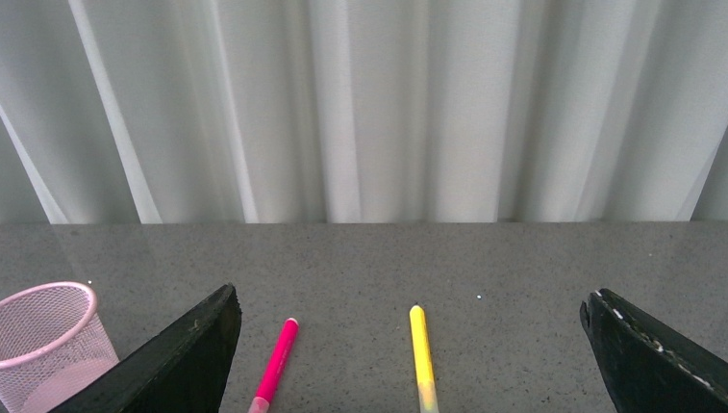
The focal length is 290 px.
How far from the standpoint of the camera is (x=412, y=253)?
46.6cm

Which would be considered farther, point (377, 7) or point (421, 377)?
point (377, 7)

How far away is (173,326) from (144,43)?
0.544 m

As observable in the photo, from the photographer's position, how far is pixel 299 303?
393 millimetres

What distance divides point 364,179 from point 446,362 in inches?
12.64

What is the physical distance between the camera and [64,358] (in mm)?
225

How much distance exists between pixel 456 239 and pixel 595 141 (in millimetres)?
293

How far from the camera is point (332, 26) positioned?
402 mm

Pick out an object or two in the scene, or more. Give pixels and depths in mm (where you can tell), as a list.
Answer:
- pink cup (35, 348)
- yellow pen (424, 361): 304 mm
- pink pen (272, 369): 308 mm

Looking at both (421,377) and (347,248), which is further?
(347,248)

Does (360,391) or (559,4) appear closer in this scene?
(360,391)

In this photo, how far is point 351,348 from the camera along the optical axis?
332 mm

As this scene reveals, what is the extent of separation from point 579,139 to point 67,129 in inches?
36.17

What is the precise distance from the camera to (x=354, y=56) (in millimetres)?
417

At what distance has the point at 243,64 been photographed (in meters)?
0.434

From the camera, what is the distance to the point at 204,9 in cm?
40.7

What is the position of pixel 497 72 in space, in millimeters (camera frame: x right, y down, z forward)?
(207, -207, 422)

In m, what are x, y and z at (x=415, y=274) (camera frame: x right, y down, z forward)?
(0.079, 0.103, 0.429)
